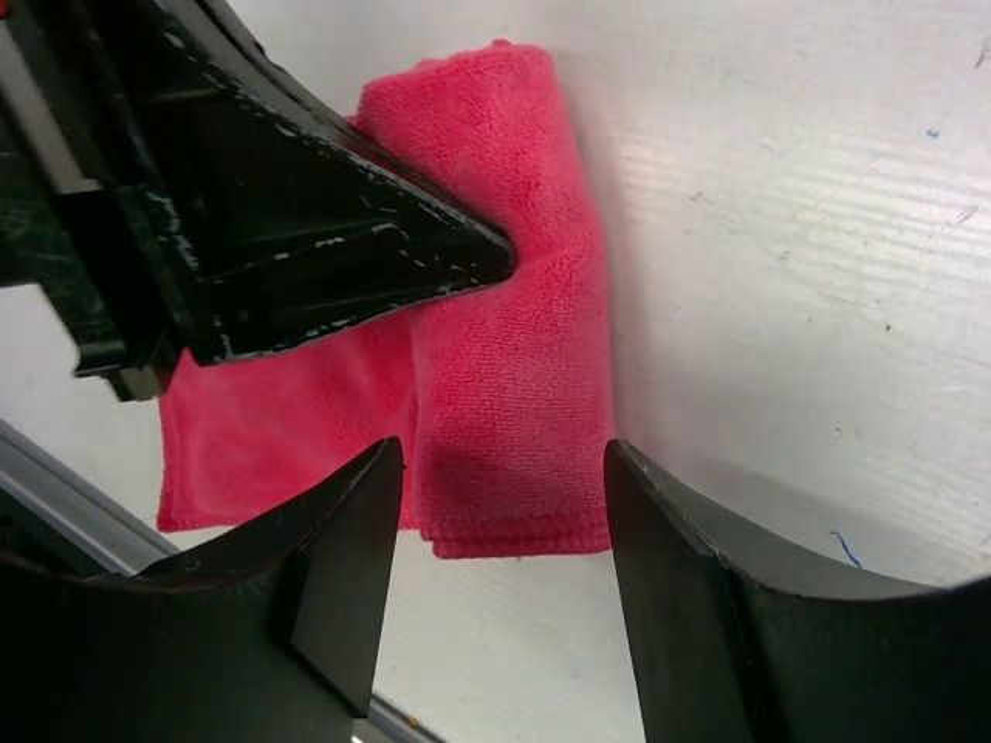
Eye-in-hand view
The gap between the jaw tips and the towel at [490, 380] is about 2.6 centimeters.
